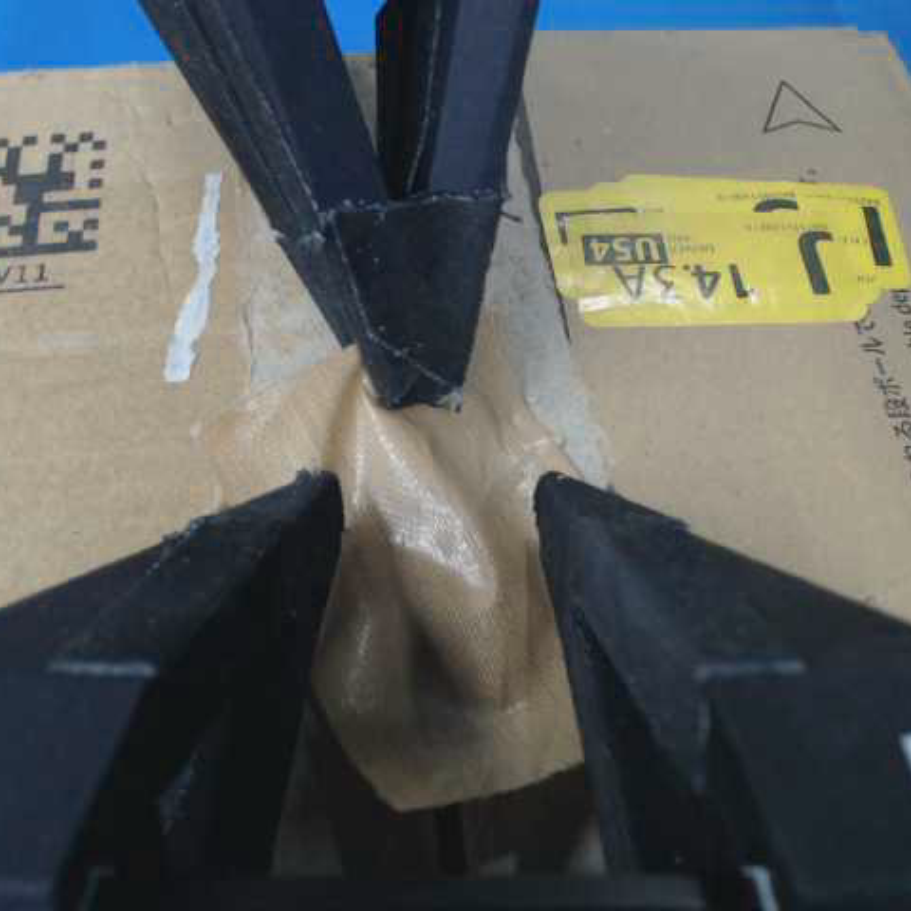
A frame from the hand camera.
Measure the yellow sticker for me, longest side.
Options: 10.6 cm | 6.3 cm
6.3 cm
